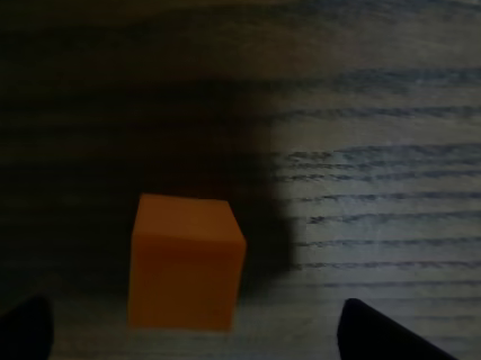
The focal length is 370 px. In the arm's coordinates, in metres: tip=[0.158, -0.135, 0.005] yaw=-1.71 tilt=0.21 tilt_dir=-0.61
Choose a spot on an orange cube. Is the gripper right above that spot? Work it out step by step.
Orange cube: pixel (189, 242)
Spot straight below the gripper: (192, 320)
Error right in the image ≈ -0.002 m
Error up in the image ≈ 0.027 m
Image right, in the arm's axes = (cos(yaw), sin(yaw)) = (cos(-1.71), sin(-1.71)) = (-0.139, -0.990)
Image up, in the arm's axes = (-sin(yaw), cos(yaw)) = (0.990, -0.139)
Move = error right · image right + error up · image up = -0.002 · (-0.139, -0.990) + 0.027 · (0.990, -0.139) = (0.027, -0.002) m
Target = tip + move = (0.158, -0.135) + (0.027, -0.002) = (0.185, -0.137) m
Distance to move = √(0.027² + (-0.002)²) = 0.027 m
Lined up (within 0.02 m)? 0.027 ≥ 0.02, so no
